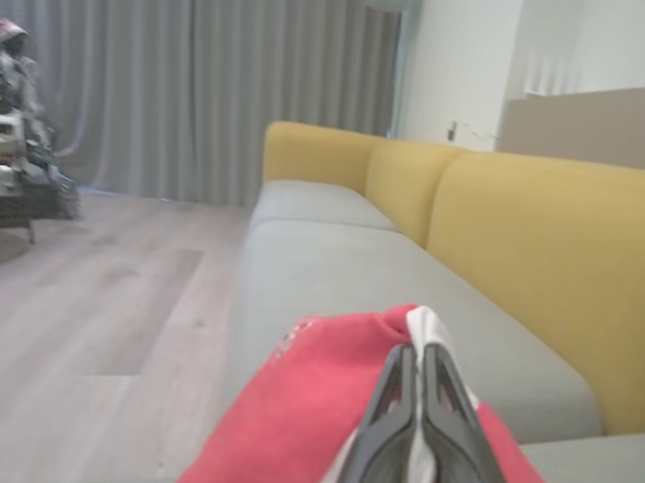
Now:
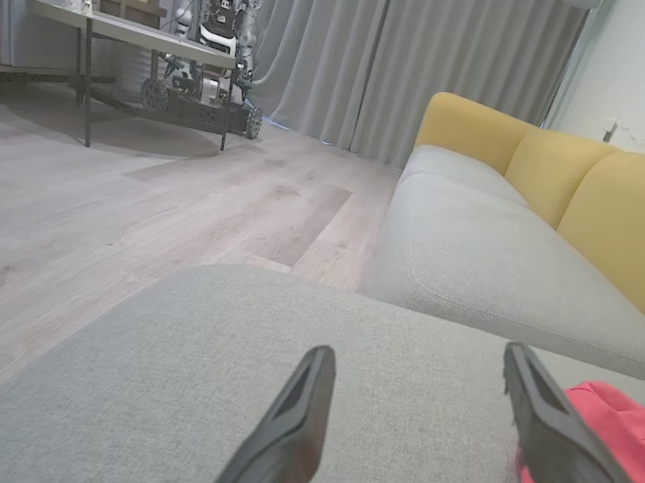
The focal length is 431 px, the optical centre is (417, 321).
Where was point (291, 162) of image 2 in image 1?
[126, 235]
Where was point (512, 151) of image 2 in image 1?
[365, 168]
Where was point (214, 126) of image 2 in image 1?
[18, 218]
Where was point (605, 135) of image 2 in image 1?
[449, 134]
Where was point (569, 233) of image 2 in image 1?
[439, 250]
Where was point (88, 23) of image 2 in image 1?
out of view
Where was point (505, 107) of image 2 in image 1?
[347, 123]
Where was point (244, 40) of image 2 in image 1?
[29, 113]
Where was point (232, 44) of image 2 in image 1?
[15, 120]
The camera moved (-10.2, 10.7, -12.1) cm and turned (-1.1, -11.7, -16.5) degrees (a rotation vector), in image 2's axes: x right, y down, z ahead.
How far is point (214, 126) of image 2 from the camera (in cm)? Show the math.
Same point in image 1: (18, 218)
Lens distortion: too large to triangulate
Depth by eye ≈ 240.4 cm
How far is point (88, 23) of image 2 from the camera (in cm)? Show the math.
Same point in image 1: out of view, so can't triangulate
Depth by eye ≈ 143.9 cm
